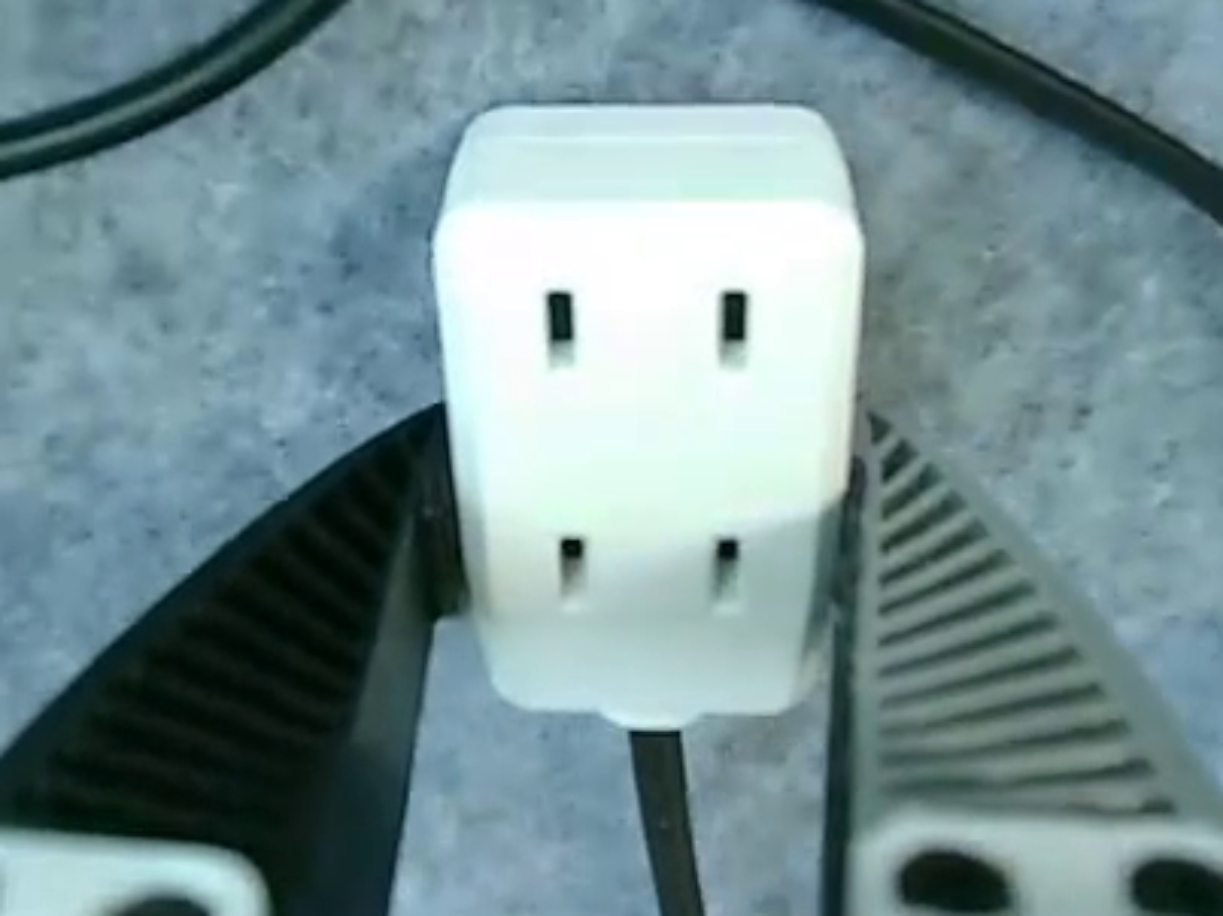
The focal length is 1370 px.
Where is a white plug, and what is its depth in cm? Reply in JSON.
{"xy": [644, 265], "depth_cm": 10.3}
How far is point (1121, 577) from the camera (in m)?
0.162
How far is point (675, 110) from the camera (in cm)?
11.6
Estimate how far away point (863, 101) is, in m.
0.128
